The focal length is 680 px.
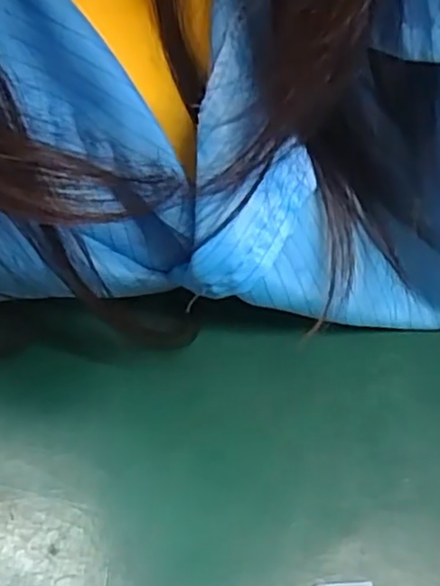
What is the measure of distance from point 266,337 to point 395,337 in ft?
0.15

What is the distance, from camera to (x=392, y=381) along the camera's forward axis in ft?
0.80

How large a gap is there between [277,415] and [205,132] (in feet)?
0.34

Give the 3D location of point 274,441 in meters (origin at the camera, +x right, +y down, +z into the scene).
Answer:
(0.019, 0.051, 0.236)

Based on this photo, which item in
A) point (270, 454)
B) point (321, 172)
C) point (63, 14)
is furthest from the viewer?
point (270, 454)

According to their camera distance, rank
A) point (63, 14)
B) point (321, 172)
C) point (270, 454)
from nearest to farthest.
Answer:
point (63, 14) → point (321, 172) → point (270, 454)

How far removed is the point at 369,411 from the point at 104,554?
0.336ft

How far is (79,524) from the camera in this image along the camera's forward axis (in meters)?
0.23

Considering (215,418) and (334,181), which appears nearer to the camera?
(334,181)

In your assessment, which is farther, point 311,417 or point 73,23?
point 311,417

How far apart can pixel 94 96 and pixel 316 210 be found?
0.08 metres

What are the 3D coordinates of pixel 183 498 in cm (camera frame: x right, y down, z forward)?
(-1.2, 7.0, 23.1)

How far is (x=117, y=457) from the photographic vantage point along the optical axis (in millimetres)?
237

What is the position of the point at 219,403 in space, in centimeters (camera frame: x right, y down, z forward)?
(0.0, 3.9, 24.2)

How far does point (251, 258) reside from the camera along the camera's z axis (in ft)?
0.67

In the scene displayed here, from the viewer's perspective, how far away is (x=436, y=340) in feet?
0.81

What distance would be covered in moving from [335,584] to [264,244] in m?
0.11

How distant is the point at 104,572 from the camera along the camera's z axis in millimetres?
221

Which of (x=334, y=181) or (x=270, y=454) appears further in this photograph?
(x=270, y=454)

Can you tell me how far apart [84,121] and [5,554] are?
0.457 feet

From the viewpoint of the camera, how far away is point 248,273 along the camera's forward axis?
205mm

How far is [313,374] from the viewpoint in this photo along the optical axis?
0.24 meters

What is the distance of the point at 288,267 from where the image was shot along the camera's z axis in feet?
0.70
